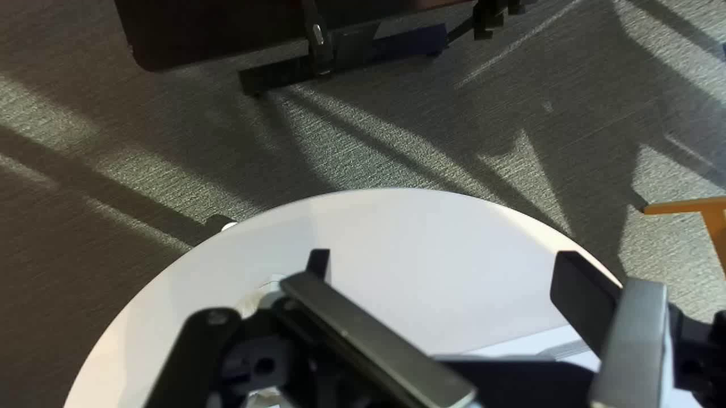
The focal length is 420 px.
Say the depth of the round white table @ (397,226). Roughly 41.3 cm.
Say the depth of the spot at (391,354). Roughly 8.4 cm.
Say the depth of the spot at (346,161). Roughly 117.2 cm.
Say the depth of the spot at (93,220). Roughly 113.7 cm.
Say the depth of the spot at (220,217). Roughly 116.0 cm.
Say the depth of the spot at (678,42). Roughly 119.5 cm.
